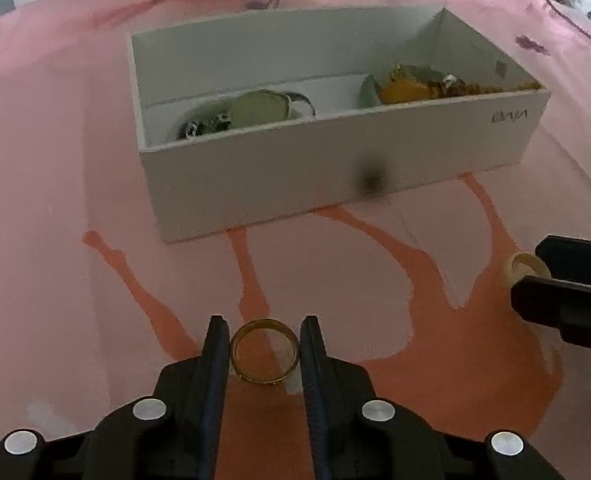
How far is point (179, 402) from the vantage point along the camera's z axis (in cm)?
8.3

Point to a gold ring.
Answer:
(264, 378)

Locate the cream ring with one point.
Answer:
(524, 266)

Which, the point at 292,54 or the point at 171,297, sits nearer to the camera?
the point at 171,297

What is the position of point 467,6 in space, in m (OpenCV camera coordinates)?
(0.167, -0.217, 0.334)

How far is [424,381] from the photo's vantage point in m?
0.132

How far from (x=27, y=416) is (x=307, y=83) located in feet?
0.684

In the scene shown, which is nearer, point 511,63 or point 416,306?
point 416,306

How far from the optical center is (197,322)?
139 millimetres

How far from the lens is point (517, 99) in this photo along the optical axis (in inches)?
6.44

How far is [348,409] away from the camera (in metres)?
0.083

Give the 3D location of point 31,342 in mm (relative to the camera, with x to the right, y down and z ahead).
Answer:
(-93, 37, 126)

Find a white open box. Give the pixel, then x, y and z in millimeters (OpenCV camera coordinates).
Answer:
[333,168], at (14, -27, 157)

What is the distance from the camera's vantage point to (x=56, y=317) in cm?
13.3

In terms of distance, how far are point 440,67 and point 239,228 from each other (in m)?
0.169

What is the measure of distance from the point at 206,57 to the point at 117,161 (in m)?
0.069

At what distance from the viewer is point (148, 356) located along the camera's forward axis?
0.130 m

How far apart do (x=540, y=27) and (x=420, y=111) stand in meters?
0.311

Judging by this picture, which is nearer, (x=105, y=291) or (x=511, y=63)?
(x=105, y=291)

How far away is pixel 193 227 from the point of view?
155 millimetres
